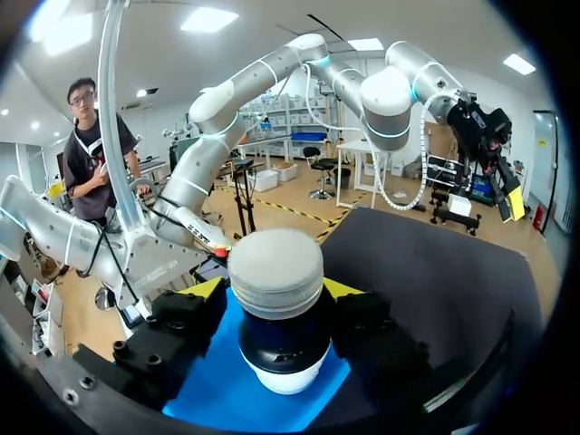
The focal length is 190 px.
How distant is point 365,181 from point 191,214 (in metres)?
2.847

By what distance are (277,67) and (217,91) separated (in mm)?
182

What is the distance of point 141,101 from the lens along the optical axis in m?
3.711

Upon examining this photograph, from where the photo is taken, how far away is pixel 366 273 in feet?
1.022

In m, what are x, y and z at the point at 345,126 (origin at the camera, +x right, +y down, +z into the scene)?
(1.502, -1.937, 3.849)

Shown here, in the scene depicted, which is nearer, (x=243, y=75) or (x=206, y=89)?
(x=243, y=75)

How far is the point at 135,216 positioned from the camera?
33.8cm

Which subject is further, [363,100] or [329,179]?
[329,179]

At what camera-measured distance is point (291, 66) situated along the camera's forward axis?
17.60 inches

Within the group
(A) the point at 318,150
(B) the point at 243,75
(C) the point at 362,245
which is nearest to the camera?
(C) the point at 362,245

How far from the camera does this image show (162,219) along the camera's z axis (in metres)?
0.409

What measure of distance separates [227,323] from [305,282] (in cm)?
22.3

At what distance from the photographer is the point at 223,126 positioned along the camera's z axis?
466mm

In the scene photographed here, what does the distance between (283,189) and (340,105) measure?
2597 mm

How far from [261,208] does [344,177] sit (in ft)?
4.051

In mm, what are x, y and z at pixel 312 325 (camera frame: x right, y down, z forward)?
(19, 65, 94)

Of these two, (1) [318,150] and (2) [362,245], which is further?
(1) [318,150]

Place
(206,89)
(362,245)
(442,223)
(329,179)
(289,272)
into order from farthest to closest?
(206,89) > (329,179) > (442,223) > (362,245) > (289,272)

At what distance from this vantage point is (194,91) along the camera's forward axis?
4.399 metres

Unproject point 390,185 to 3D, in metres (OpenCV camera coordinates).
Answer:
(1.822, -0.439, 2.760)

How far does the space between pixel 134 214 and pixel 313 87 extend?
457.4 cm

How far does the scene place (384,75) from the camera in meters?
0.242

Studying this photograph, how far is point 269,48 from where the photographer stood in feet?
8.554
